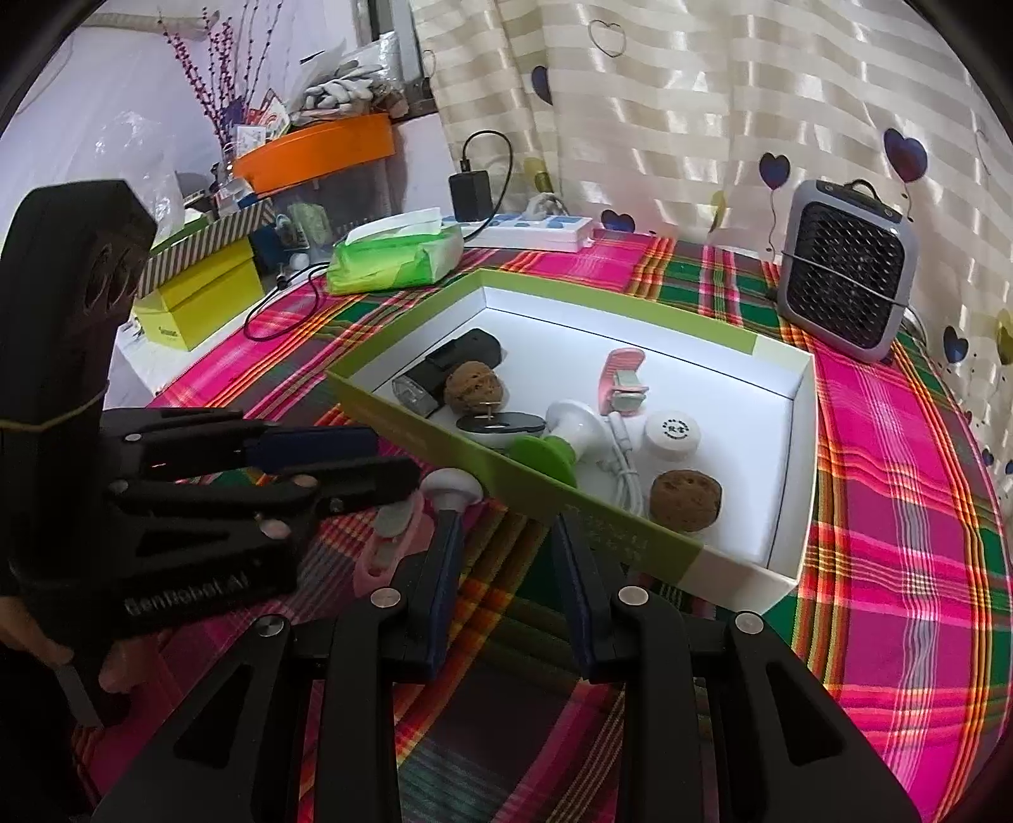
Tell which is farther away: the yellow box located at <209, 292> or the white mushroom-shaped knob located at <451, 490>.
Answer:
the yellow box
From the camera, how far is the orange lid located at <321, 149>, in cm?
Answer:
Looks like 38.7cm.
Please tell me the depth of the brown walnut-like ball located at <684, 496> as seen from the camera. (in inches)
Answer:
Looks like 5.3in.
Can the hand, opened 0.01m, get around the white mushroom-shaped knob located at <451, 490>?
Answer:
no
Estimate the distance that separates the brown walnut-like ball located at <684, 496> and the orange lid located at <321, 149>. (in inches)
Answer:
22.4in
